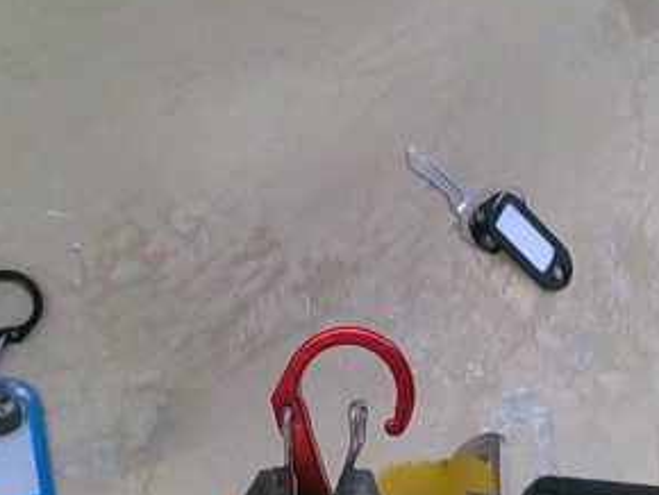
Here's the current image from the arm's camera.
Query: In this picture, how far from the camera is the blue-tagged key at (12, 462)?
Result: Looks like 0.268 m.
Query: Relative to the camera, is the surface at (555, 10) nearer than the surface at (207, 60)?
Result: No.
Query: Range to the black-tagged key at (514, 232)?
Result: Roughly 0.348 m from the viewpoint.
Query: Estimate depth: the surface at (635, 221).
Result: It's roughly 0.381 m from the lens.
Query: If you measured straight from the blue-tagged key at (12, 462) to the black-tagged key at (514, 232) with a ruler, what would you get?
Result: Close to 0.201 m.
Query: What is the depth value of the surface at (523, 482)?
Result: The surface at (523, 482) sits about 0.327 m away.
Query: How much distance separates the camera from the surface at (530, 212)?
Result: The camera is 0.355 m from the surface at (530, 212).
